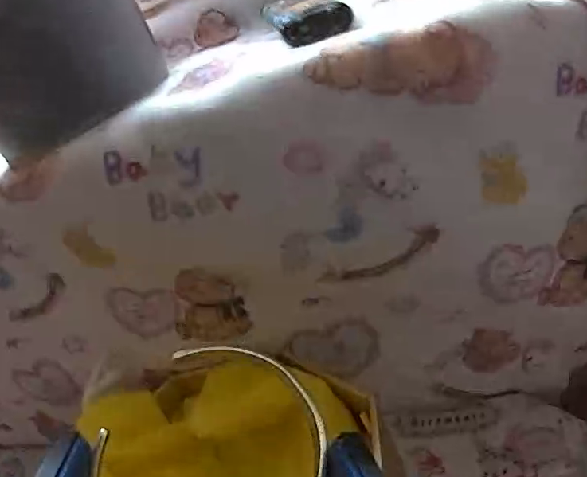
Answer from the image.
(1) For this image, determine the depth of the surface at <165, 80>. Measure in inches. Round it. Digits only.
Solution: 7
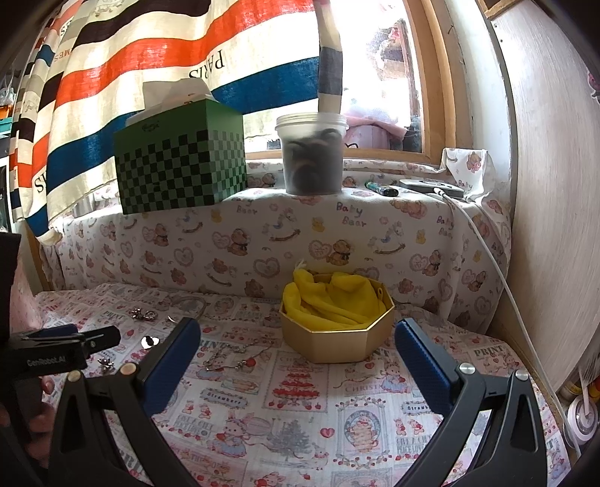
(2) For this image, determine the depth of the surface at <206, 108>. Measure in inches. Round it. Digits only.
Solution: 8
